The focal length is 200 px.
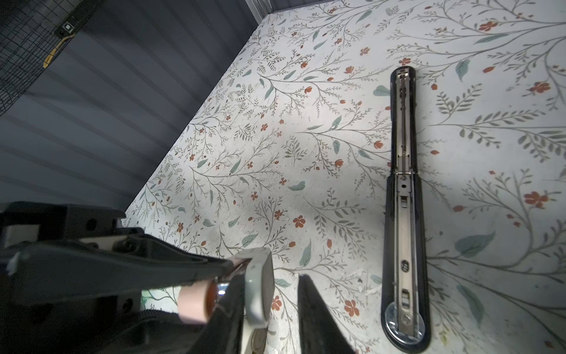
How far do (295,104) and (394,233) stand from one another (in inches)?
10.53

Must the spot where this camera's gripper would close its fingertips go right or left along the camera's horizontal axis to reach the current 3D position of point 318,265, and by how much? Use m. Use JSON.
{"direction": "right", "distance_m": 0.055}

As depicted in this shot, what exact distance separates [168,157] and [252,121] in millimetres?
279

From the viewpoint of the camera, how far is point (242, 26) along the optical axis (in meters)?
0.64

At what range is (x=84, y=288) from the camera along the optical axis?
0.260ft

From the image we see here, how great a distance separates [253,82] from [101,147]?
416 millimetres

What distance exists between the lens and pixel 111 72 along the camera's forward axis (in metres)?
0.47

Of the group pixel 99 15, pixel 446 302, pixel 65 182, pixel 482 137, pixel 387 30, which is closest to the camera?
pixel 446 302

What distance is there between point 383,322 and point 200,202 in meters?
0.33

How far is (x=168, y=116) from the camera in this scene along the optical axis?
0.58 meters

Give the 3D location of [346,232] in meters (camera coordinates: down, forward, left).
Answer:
(0.066, 0.234, -0.087)

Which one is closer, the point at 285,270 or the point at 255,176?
the point at 285,270

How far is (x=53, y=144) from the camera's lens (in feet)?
1.47

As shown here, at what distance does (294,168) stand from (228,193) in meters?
0.14

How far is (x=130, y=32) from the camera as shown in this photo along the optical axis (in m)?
0.47

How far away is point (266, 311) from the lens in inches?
3.58

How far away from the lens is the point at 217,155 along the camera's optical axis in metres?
0.43

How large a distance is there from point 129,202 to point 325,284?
608mm

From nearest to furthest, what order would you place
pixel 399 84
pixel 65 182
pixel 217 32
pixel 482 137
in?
pixel 482 137 → pixel 399 84 → pixel 65 182 → pixel 217 32

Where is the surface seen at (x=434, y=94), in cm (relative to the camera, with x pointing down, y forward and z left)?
(-9.2, 24.9, -20.4)

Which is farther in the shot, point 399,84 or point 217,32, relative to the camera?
point 217,32

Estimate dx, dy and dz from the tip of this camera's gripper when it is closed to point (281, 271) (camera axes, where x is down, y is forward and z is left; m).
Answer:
(0.069, 0.160, -0.012)

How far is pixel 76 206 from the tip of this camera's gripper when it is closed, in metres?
0.11

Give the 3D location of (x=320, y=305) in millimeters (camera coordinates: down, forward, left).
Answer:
(46, 73, -18)

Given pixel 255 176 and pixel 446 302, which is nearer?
pixel 446 302

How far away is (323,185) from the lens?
0.28 meters

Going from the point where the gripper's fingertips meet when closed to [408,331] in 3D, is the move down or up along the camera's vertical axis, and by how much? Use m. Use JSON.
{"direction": "down", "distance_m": 0.064}
